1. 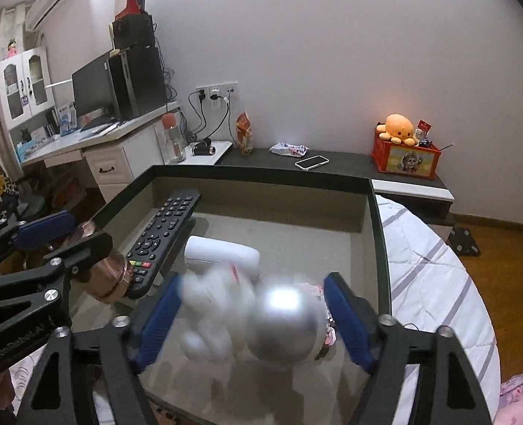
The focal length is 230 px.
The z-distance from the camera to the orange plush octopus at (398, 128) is eight hundred twenty-seven millimetres.
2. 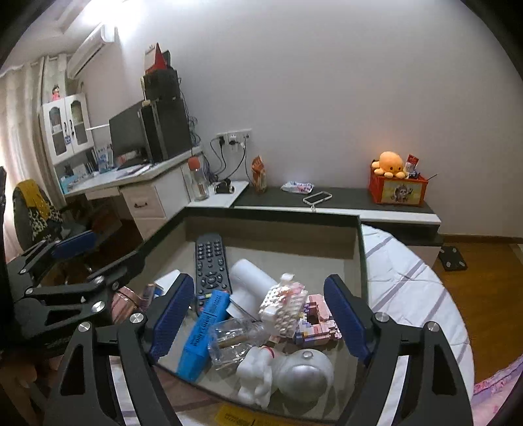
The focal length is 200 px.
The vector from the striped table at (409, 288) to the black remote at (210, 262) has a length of two hundred fifty-six millimetres.
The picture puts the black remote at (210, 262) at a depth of two hundred fifty-two millimetres.
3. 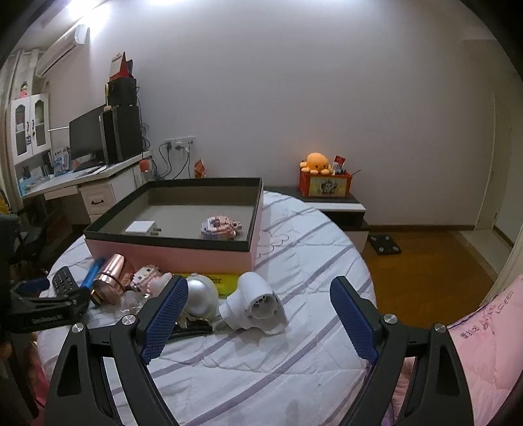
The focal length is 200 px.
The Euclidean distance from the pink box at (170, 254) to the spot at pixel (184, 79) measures one thousand three hundred sixty-one millimetres.
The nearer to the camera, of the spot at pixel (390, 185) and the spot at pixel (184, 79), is the spot at pixel (184, 79).
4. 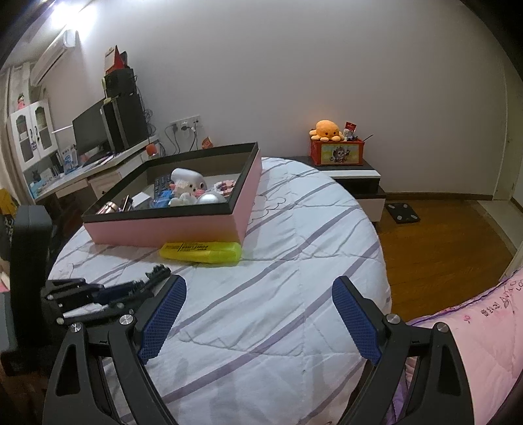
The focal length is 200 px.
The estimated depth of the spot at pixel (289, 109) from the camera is one thousand one hundred forty millimetres.
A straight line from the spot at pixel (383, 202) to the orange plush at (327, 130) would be five hundred forty-eight millimetres long.
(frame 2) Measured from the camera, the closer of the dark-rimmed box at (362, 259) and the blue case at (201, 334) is the blue case.
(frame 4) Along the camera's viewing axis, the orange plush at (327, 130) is one thousand twenty-four millimetres out.
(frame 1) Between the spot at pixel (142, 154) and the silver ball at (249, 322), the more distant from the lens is the spot at pixel (142, 154).
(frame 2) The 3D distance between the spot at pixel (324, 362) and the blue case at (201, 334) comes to one hundred thirteen millimetres.
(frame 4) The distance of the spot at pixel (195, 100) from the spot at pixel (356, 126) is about one thousand one hundred ten millimetres.
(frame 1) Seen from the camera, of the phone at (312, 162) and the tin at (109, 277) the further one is the phone.
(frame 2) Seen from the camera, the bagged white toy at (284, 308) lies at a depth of one hundred thirty-nine millimetres.
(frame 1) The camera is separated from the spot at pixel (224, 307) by ninety-one millimetres.
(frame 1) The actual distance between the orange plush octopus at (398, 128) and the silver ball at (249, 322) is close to one thousand fifty millimetres.
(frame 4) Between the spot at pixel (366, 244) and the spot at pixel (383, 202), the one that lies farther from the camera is the spot at pixel (383, 202).
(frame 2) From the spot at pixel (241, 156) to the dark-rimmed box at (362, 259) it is one thousand one hundred seventy-four millimetres.
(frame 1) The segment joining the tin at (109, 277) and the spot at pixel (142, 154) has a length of nine hundred eighty-one millimetres.
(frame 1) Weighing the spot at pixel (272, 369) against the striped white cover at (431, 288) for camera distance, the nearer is the spot at pixel (272, 369).
